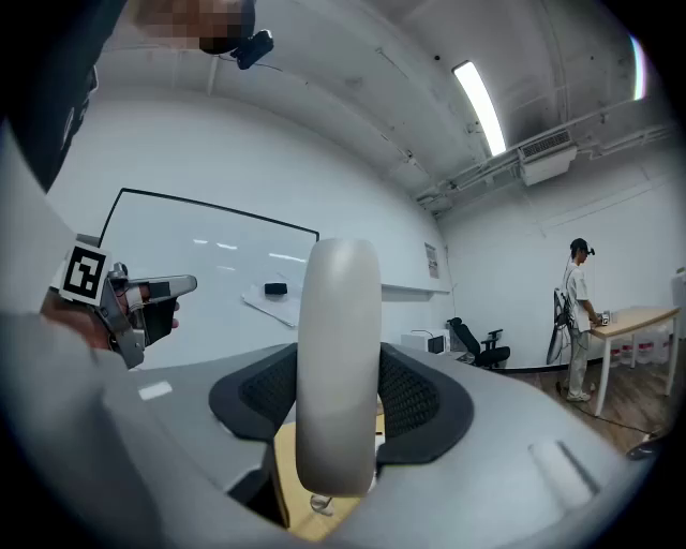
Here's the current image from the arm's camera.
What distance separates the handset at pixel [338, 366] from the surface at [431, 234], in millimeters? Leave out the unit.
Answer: 3164
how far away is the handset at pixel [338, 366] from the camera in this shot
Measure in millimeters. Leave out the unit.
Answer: 78
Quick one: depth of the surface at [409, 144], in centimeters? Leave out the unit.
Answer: 186.9
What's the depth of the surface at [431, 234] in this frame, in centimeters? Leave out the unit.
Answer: 270.3
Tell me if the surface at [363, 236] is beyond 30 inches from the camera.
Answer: Yes
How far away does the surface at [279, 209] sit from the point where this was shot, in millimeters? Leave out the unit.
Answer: 1075
